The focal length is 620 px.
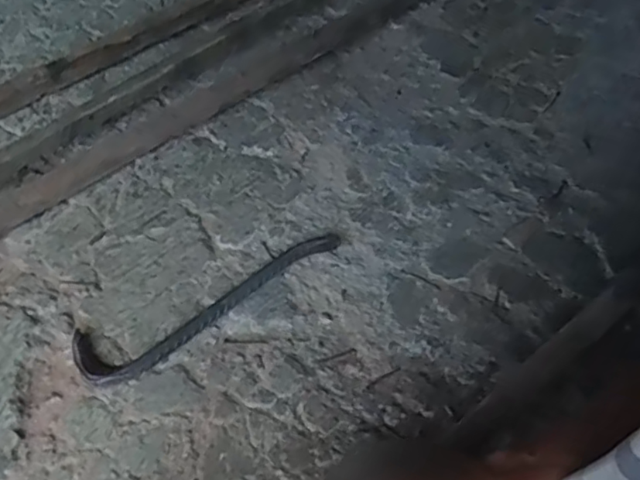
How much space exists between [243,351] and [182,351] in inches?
2.42

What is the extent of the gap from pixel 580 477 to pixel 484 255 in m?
0.399

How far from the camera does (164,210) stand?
2.410 feet

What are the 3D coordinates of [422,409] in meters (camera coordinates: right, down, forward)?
(0.100, 0.166, 0.608)

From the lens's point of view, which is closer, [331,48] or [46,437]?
[46,437]

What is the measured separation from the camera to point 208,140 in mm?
807

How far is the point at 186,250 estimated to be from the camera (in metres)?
0.704

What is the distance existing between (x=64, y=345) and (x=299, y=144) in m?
0.376

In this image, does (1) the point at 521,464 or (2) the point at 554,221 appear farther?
(2) the point at 554,221

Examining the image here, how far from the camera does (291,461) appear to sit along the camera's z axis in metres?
0.574

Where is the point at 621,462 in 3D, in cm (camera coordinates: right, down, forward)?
(15.4, 11.3, 31.6)

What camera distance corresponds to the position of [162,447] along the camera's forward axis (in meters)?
0.578

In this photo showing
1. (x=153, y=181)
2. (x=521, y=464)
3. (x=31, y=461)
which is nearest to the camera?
(x=521, y=464)

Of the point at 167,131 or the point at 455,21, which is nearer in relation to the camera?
the point at 167,131

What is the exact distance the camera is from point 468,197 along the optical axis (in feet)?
2.548

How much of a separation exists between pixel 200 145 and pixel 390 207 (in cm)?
25.7

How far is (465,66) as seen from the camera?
0.937 meters

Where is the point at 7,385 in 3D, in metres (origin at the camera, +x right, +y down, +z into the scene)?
(-0.301, 0.140, 0.601)

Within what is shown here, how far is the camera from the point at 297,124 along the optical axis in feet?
2.737

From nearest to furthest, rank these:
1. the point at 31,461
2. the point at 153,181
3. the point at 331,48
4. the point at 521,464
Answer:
the point at 521,464, the point at 31,461, the point at 153,181, the point at 331,48

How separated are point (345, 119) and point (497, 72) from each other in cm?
25.7

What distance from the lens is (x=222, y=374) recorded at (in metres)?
0.621

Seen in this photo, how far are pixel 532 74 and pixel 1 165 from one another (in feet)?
2.398
